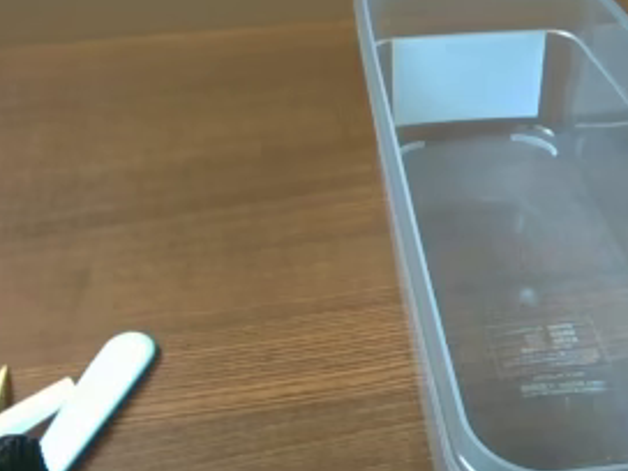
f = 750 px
* **foreground pick, pixel (430, 190) vs pixel (125, 54):** pixel (430, 190)
* **larger camera distance pixel (252, 400) or pixel (121, 75):** pixel (121, 75)
* **camera proximity pixel (608, 368) vs pixel (81, 333):** pixel (608, 368)
* **estimated depth of pixel (35, 375) (mm):** 334
